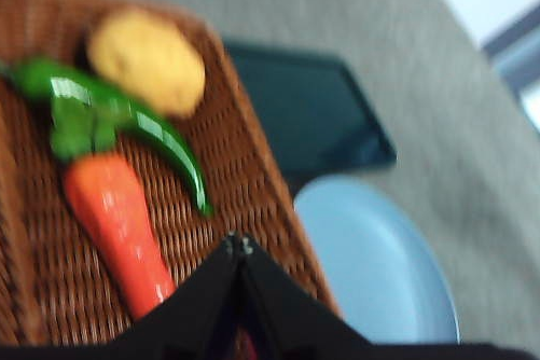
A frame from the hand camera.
The carrot at [102, 188] and the slim green pepper at [91, 108] are 2.8 in apart.
Depth comparison of the matte yellow-brown potato at [138, 51] and the brown wicker basket at [54, 295]: the farther is the matte yellow-brown potato.
Measured point to point, the brown wicker basket at [54, 295] and the matte yellow-brown potato at [138, 51] are 6.5 in apart.
Edge to edge, the matte yellow-brown potato at [138, 51] spans 3.4 in.
Out of the carrot at [102, 188] and the slim green pepper at [91, 108], the one further from the camera is the slim green pepper.
